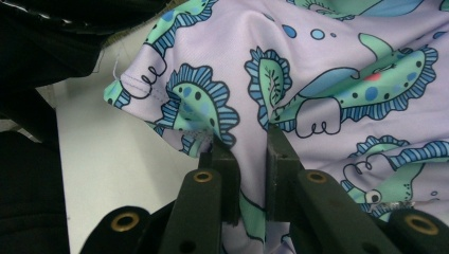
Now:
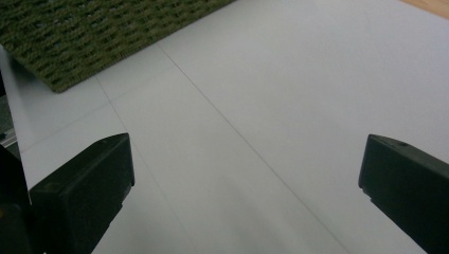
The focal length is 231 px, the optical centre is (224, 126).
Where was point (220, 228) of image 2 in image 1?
hidden
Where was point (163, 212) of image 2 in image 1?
[166, 164]
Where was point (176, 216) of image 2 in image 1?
[177, 169]
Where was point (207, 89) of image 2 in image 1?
hidden
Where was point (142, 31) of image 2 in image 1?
out of view
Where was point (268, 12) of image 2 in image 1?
out of view
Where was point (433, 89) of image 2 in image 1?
out of view
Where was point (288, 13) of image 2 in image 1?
out of view
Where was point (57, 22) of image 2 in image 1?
out of view
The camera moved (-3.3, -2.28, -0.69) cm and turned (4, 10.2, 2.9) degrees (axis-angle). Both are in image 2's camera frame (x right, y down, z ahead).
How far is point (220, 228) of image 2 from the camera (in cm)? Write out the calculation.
In image 1: hidden, so can't triangulate
Estimated depth ~ 18.8 cm
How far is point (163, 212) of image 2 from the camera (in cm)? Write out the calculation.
In image 1: (166, 164)
Lens distortion: small
Corrected for the turn = (166, 164) rotated by (-4, -10.2, -2.9) degrees = (121, 188)
Parallax in x = 121 - 163 = -42 px
Pixels from centre = 121 - 224 = -103 px
Depth = (focal length * move right - pixels from centre * move ahead) / parallax = (231 * (-3.3) - (-103) * (-0.69)) / (-42) = (-762.3 - 71.07) / (-42) = -833.37 / (-42) = 19.8 cm
